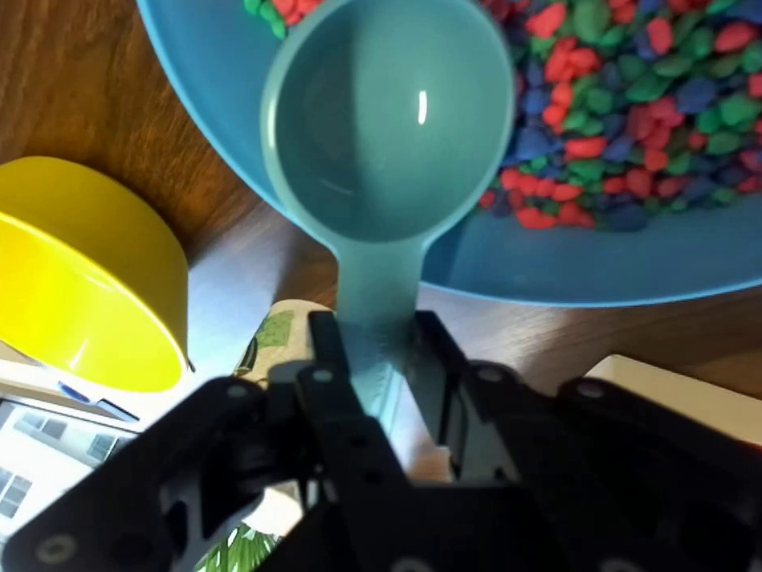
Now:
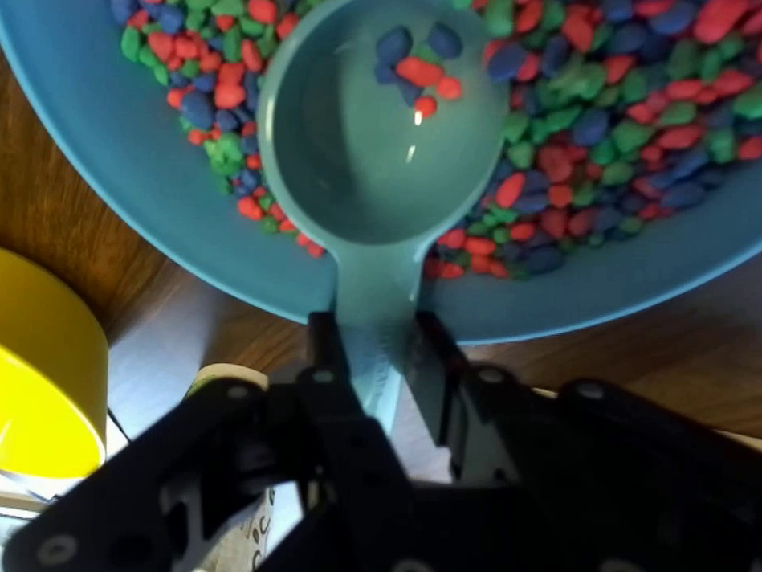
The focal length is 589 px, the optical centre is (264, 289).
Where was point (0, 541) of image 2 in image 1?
[28, 432]
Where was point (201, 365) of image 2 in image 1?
[274, 299]
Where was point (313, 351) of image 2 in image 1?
on the gripper
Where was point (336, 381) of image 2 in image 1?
on the gripper
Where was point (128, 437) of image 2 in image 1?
[187, 355]
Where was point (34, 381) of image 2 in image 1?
[108, 297]
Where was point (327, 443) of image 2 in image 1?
on the gripper
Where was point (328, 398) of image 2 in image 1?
on the gripper
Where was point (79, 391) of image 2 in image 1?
[172, 318]
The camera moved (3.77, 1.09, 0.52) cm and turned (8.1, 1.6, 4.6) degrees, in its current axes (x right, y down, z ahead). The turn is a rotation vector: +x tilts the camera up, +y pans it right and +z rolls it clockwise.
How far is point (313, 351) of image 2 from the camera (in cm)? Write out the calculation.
Match in image 1: it moves with the camera, so can't triangulate
Estimated depth ≈ 14.9 cm
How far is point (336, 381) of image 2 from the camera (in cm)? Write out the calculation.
Match in image 1: it moves with the camera, so can't triangulate
Estimated depth ≈ 12.5 cm
